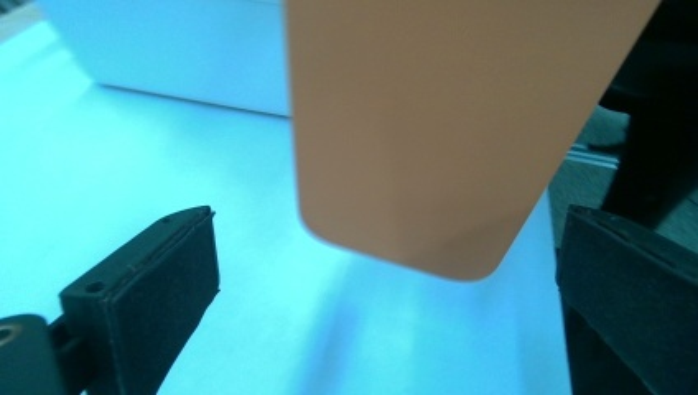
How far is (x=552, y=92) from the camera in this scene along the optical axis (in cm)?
7.9

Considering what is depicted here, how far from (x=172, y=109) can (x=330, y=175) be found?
0.23 meters

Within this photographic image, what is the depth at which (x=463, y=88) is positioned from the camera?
0.08 m

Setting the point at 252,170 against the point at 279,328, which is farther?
the point at 252,170

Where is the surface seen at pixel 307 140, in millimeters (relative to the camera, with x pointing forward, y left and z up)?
(109, 13, 17)

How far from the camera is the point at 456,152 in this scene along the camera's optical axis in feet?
0.30

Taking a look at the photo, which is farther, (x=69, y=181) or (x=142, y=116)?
(x=142, y=116)

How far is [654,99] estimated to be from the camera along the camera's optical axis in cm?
26.6

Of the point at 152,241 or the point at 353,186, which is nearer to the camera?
the point at 152,241

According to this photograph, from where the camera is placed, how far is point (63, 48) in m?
0.34

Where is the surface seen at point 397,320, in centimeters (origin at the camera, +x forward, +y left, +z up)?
(18.2, -2.5, -6.2)

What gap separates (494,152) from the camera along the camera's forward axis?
0.265ft

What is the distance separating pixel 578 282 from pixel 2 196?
1.016ft

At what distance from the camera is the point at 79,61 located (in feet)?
0.92

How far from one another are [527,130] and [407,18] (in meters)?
0.04

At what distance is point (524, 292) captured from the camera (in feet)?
0.63

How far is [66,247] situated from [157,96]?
0.14 metres
